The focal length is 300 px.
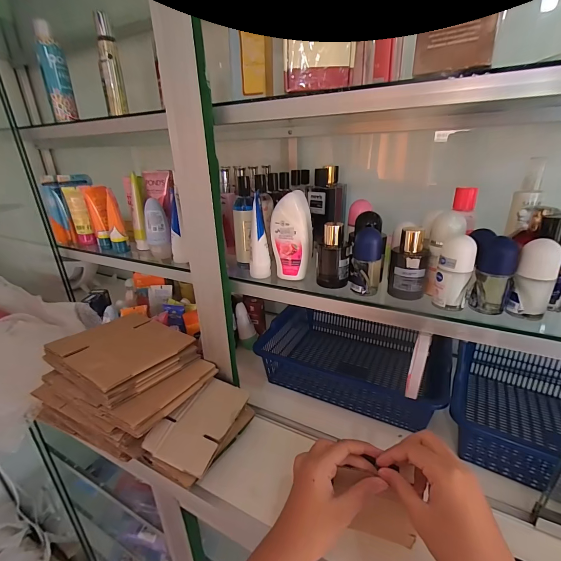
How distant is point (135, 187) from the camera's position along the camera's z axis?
1.981 feet

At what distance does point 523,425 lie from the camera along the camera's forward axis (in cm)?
50.4

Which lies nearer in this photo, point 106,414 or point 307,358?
point 106,414

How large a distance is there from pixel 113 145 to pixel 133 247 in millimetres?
955

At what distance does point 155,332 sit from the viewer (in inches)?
22.79

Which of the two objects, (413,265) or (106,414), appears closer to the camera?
(413,265)

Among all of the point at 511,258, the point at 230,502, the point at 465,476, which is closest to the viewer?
the point at 465,476

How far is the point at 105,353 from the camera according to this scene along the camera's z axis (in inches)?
19.49

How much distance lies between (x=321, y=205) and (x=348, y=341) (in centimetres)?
34.7

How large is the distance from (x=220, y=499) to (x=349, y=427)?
22.9 cm

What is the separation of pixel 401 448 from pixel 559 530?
0.234 m

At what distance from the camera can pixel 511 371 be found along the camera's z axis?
1.937 ft

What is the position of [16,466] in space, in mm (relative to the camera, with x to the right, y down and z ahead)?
(-873, 614, 1003)

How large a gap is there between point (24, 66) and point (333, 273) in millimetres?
1422

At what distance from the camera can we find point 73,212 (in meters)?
0.696

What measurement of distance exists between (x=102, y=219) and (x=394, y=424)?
2.267ft

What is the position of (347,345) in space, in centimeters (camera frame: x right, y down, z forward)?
(16.1, 15.6, 73.2)

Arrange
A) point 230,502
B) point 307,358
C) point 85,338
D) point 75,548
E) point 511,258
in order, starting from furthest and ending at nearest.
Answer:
point 75,548
point 307,358
point 85,338
point 230,502
point 511,258

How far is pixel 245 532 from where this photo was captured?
39.1 centimetres

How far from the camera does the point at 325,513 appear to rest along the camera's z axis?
1.016 ft

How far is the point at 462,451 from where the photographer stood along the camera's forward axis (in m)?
0.448

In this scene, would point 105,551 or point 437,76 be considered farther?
point 105,551

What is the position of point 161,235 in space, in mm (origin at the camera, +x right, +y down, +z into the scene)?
(-223, -84, 571)
